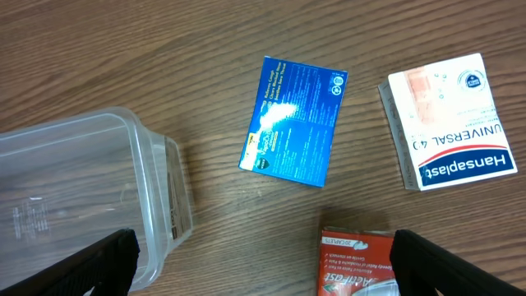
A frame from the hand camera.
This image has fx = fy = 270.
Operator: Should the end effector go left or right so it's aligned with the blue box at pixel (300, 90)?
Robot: From what I can see, right.
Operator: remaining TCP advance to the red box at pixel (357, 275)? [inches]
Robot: About 3.6 inches, forward only.
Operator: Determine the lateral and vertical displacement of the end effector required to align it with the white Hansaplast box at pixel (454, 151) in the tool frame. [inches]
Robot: It's 6.5 inches to the right and 1.0 inches down in the gripper's frame.
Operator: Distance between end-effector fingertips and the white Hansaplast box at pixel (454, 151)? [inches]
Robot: 8.4 inches away.
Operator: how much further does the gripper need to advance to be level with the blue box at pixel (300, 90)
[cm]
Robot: 18.1 centimeters in the pointing direction.
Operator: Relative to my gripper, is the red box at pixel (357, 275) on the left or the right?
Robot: Should be right.
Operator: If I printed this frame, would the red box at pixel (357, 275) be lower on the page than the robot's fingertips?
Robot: Yes.
